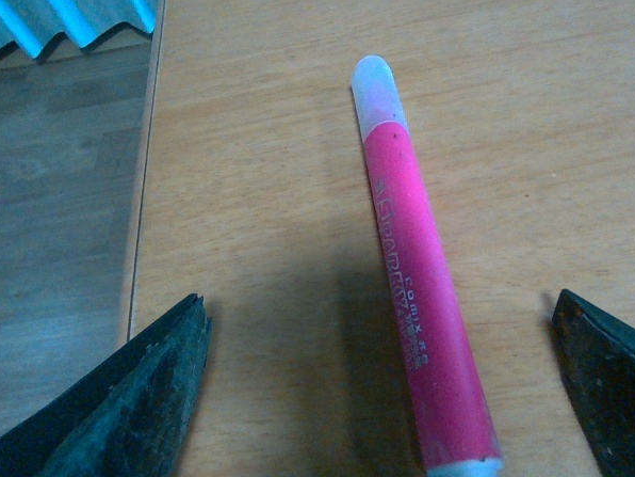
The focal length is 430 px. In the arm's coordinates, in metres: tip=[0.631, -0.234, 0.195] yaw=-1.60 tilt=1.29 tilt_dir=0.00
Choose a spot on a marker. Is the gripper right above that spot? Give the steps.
Marker: pixel (419, 274)
Going straight down, the gripper lands at: (371, 339)
Error right in the image ~ 0.012 m
Error up in the image ~ 0.007 m
Image right, in the arm's axes = (cos(yaw), sin(yaw)) = (cos(-1.60), sin(-1.60)) = (-0.029, -1.000)
Image up, in the arm's axes = (-sin(yaw), cos(yaw)) = (1.000, -0.029)
Move = error right * image right + error up * image up = 0.012 * (-0.029, -1.000) + 0.007 * (1.000, -0.029) = (0.007, -0.012) m
Target = tip + move = (0.631, -0.234) + (0.007, -0.012) = (0.638, -0.246) m
Length of the move = sqrt(0.007**2 + (-0.012)**2) = 0.014 m
Lined up (within 0.02 m)? 0.014 < 0.02, so yes
